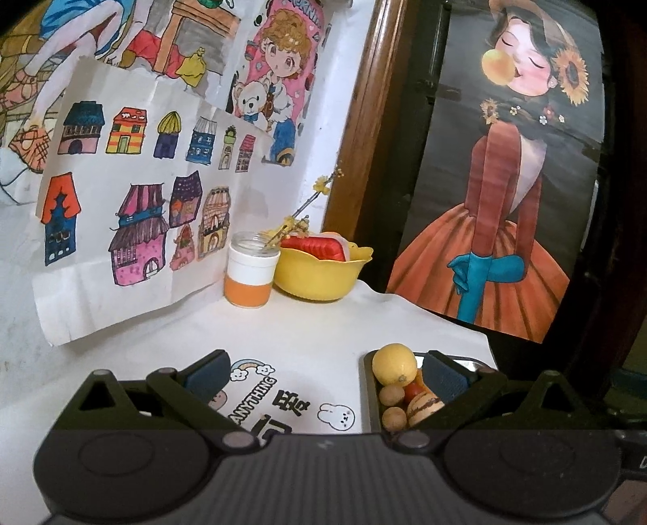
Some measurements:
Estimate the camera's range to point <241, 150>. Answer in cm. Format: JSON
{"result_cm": 41.4}

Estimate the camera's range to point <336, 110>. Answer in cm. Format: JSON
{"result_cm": 61.8}

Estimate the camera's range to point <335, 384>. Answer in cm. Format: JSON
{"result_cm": 34.8}

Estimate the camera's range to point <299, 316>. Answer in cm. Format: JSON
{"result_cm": 49.2}

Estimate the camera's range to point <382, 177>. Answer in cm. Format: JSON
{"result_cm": 81.0}

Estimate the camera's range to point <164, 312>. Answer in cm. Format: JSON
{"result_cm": 36.1}

